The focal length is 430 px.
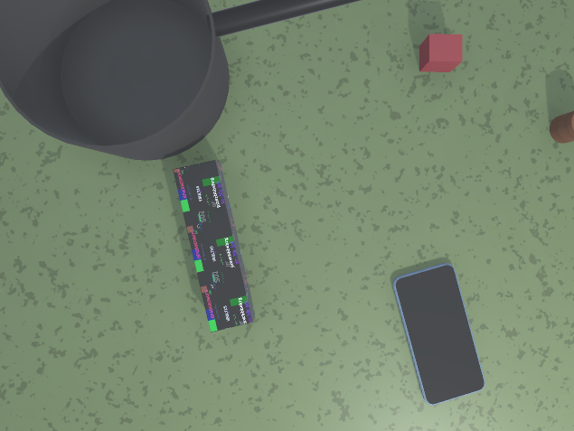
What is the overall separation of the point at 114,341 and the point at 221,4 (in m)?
0.415

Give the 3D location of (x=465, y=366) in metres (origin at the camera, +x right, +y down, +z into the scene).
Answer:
(0.216, 0.182, 0.506)

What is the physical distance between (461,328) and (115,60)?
515mm

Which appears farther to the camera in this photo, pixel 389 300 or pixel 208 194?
pixel 389 300

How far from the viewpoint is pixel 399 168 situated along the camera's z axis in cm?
51.1

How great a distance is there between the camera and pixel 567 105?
0.509m

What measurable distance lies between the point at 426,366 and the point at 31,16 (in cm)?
56.9

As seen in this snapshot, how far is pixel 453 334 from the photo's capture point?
505 mm

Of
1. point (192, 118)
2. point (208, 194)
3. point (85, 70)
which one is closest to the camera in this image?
point (192, 118)

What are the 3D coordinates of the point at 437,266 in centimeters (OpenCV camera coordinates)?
(18.1, 6.1, 50.5)

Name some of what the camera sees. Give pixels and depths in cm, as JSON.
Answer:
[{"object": "phone", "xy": [438, 333], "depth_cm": 50.5}, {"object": "box", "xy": [214, 245], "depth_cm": 47.4}, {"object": "pot", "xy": [129, 42], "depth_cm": 50.7}]

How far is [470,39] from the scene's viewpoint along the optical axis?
50.9 cm

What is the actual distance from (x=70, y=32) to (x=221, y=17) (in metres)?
0.218

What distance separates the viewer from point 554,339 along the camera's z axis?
51.3cm

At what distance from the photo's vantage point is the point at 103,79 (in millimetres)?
508

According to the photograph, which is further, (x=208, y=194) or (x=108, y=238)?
(x=108, y=238)

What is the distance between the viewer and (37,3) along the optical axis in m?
0.440

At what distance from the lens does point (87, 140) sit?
0.480m
